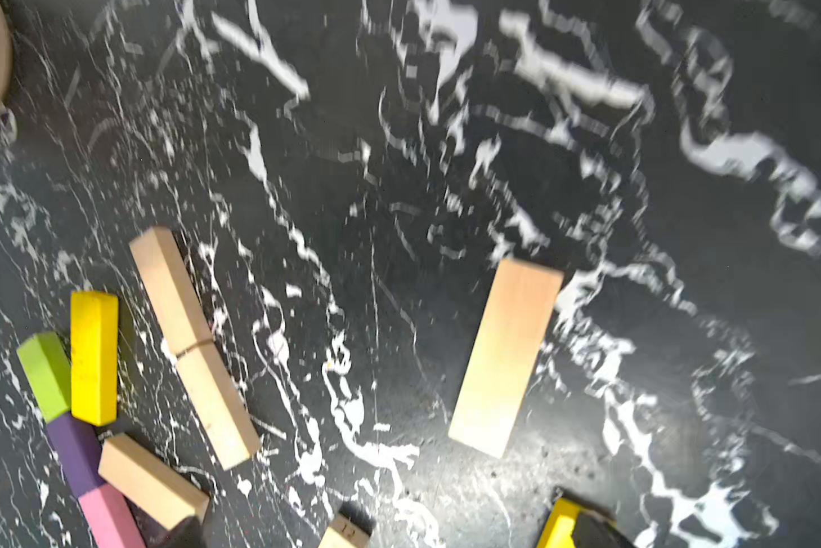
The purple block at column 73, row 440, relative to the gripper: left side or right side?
left
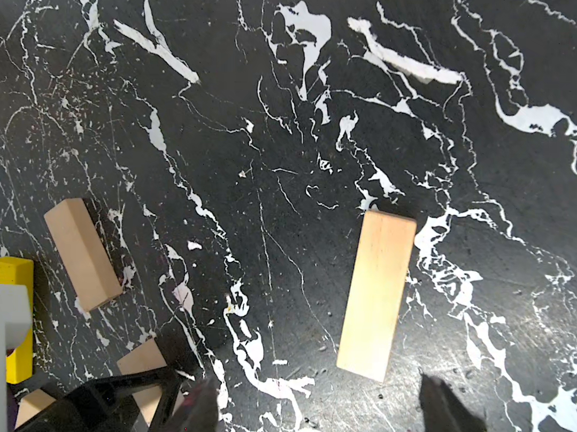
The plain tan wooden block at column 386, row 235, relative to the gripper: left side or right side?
right
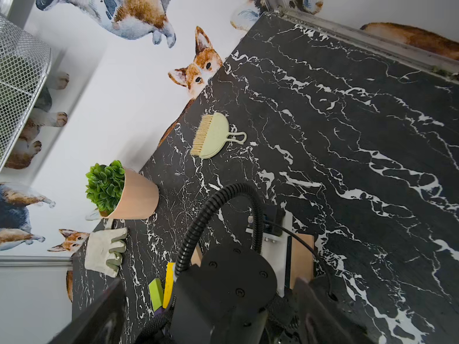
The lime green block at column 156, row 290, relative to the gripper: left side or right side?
left
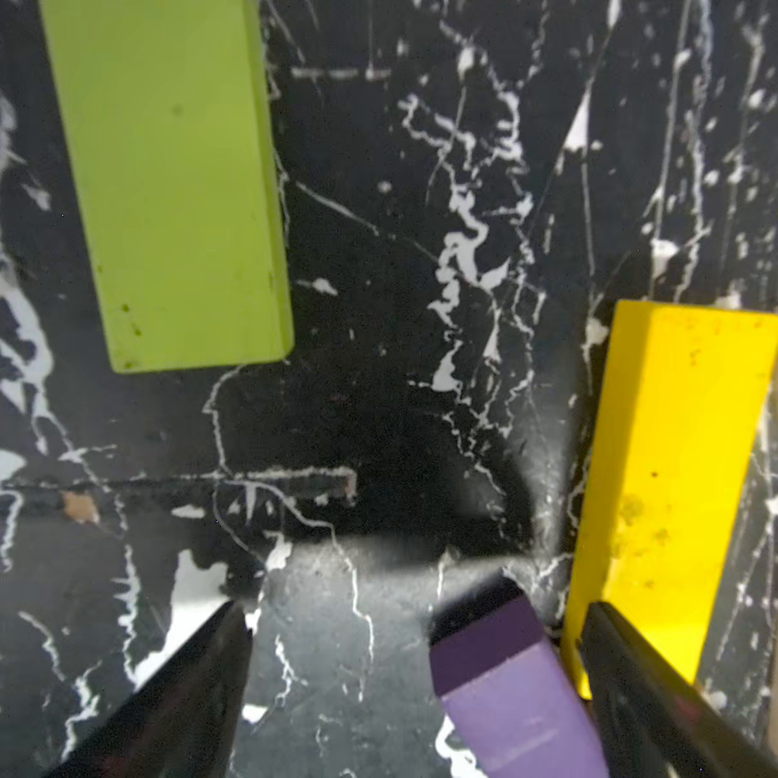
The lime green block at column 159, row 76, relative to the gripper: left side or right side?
left
